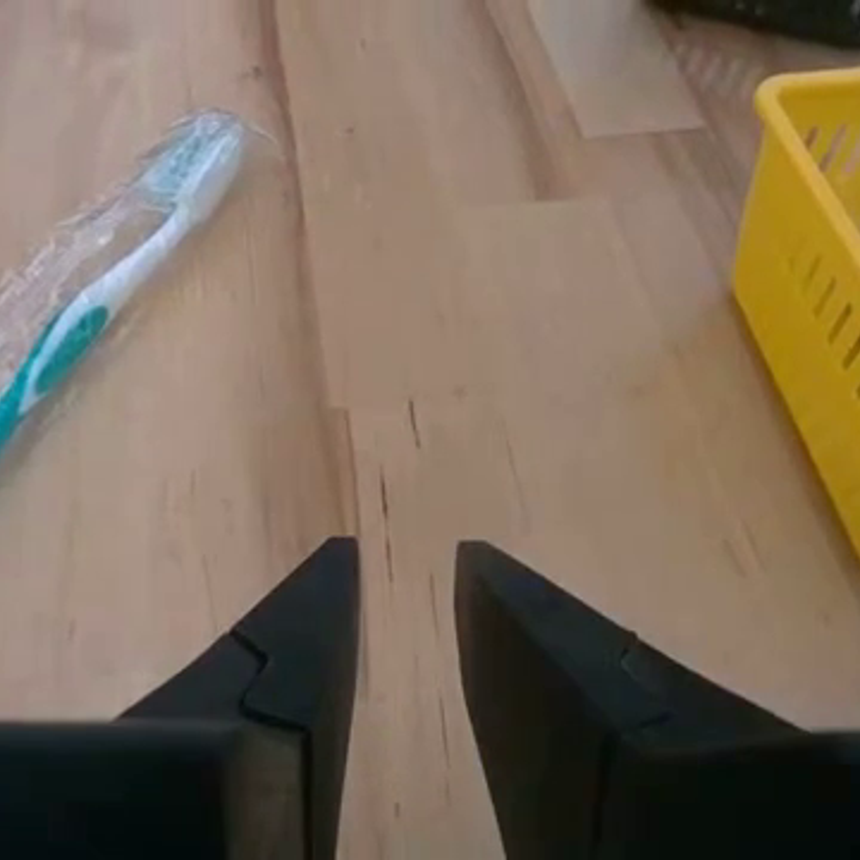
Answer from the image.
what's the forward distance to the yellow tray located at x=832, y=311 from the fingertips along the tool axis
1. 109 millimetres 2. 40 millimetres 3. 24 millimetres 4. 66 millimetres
4. 66 millimetres
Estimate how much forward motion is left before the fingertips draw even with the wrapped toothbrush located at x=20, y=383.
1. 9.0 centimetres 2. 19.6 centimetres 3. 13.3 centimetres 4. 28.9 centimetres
1. 9.0 centimetres
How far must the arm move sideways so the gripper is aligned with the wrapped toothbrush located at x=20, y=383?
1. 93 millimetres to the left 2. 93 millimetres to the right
1. 93 millimetres to the left
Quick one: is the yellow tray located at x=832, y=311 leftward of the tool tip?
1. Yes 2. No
2. No
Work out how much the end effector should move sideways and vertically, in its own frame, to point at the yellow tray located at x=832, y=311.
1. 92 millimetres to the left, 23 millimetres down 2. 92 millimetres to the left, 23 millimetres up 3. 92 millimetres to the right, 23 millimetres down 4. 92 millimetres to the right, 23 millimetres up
4. 92 millimetres to the right, 23 millimetres up
